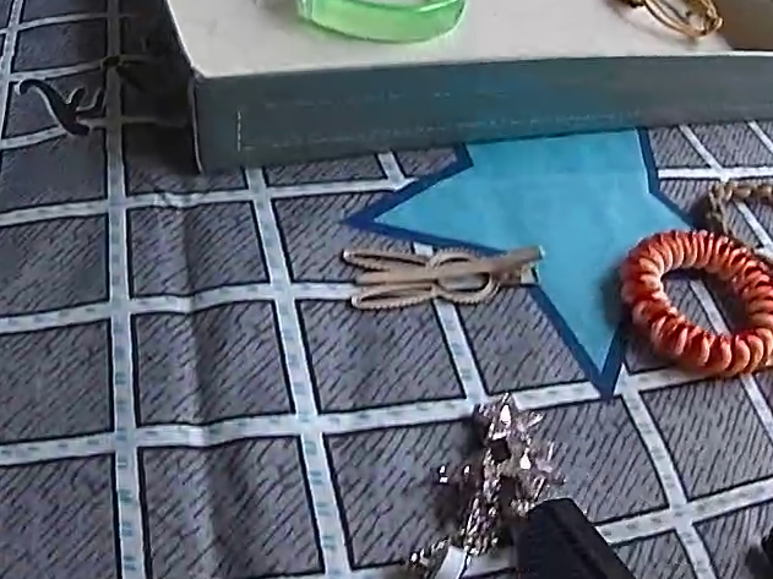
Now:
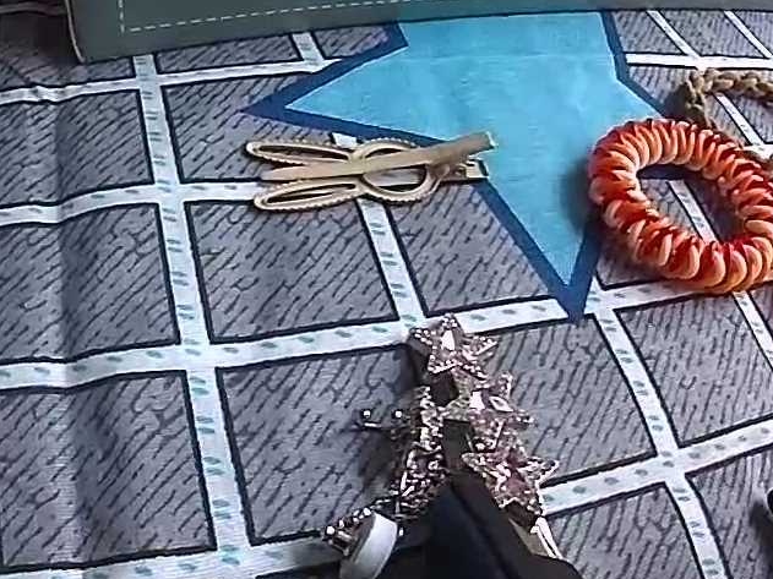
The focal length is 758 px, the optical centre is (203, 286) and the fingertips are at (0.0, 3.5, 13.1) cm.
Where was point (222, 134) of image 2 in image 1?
[323, 242]
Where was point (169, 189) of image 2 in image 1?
[282, 287]
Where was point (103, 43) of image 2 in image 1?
[221, 158]
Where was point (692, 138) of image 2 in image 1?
[710, 246]
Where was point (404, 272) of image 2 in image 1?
[470, 360]
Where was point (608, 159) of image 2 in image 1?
[637, 266]
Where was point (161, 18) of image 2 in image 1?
[270, 139]
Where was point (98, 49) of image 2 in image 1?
[216, 162]
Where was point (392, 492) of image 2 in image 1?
[460, 531]
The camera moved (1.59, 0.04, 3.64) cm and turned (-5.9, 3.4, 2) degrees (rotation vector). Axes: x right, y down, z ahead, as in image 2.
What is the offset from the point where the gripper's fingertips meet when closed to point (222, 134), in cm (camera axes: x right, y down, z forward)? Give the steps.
Match in image 1: (323, 242)
Lens distortion: small
Corrected for the turn = (323, 242) rotated by (5.9, -3.4, -2) degrees = (275, 160)
Parallax in x = 275 - 222 = 53 px
Pixels from centre = 275 - 203 = 72 px
Depth = (focal length · move right - pixels from centre · move ahead) / parallax = (758 · 1.59 - 72 · 3.64) / 53 = (1205.22 - 262.08) / 53 = 943.14 / 53 = 17.8 cm
Right of the camera = (x - centre x) · depth / focal length = (222 - 203) · 17.8 / 758 = 0.4 cm
Down from the camera = (y - centre y) · depth / focal length = (134 - 286) · 17.8 / 758 = -3.6 cm
Offset = (right, down, depth) - fingertips = (0.4, -3.6, 17.8) - (0.0, 3.5, 13.1) = (0.4, -7.1, 4.7) cm
Between the fingers? no
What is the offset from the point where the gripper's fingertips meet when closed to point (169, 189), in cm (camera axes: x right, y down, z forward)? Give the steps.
Match in image 1: (282, 287)
Lens distortion: small
Corrected for the turn = (282, 287) rotated by (5.9, -3.4, -2) degrees = (236, 207)
Parallax in x = 236 - 169 = 67 px
Pixels from centre = 236 - 203 = 33 px
Depth = (focal length · move right - pixels from centre · move ahead) / parallax = (758 · 1.59 - 33 · 3.64) / 67 = (1205.22 - 120.12) / 67 = 1085.1 / 67 = 16.2 cm
Right of the camera = (x - centre x) · depth / focal length = (169 - 203) · 16.2 / 758 = -0.7 cm
Down from the camera = (y - centre y) · depth / focal length = (189 - 286) · 16.2 / 758 = -2.1 cm
Offset = (right, down, depth) - fingertips = (-0.7, -2.1, 16.2) - (0.0, 3.5, 13.1) = (-0.7, -5.6, 3.1) cm
Between the fingers? no
